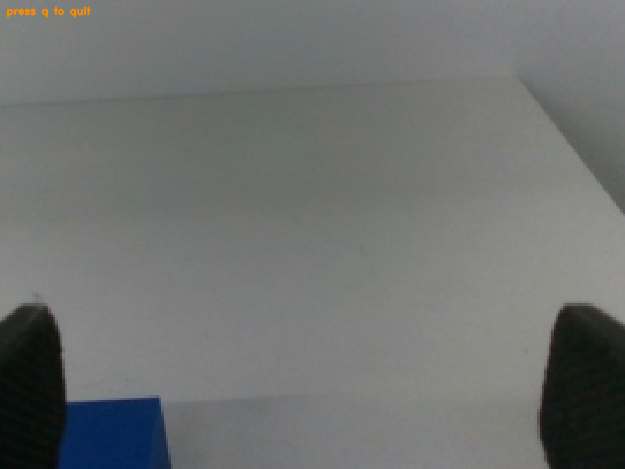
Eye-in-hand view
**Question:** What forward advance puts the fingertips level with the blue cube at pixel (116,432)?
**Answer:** Looks like 4.9in.

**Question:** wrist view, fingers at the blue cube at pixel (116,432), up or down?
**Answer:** Down from the camera's view.

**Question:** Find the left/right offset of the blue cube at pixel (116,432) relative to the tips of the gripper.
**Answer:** 2.2in left.

